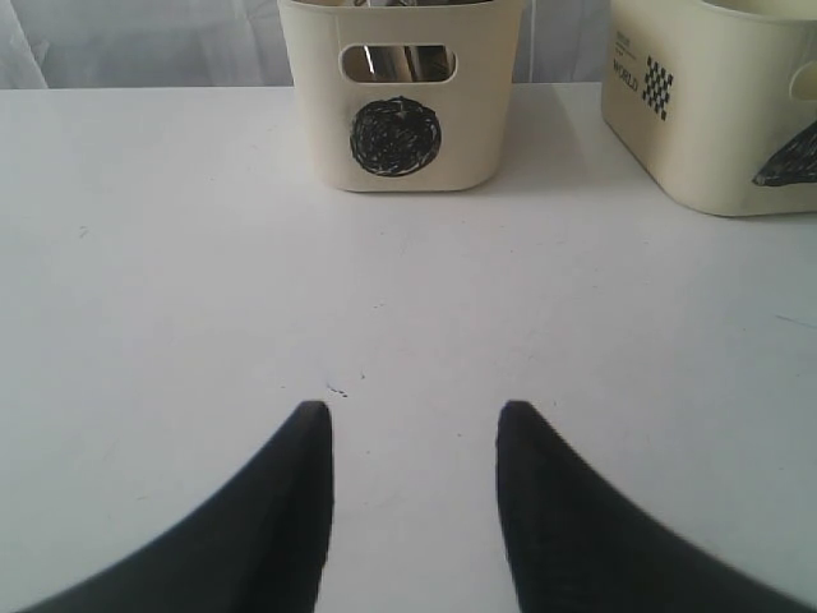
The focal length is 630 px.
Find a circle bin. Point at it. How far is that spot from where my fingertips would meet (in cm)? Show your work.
Where the fingertips would meet: pixel (415, 445), depth ≈ 12.0 cm
Circle bin: pixel (398, 134), depth ≈ 46.0 cm
Ahead = object depth - fingertip depth = 46.0 - 12.0 = 34.0 cm
Right of the fingertips ≈ -0.8 cm
Down from the fingertips ≈ -13.7 cm
Total distance = √(ahead² + right² + down²) = √(34.0² + (-0.8)² + (-13.7)²) = 36.7 cm
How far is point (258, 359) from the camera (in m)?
0.353
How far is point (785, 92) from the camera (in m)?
0.386
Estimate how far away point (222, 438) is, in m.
0.309
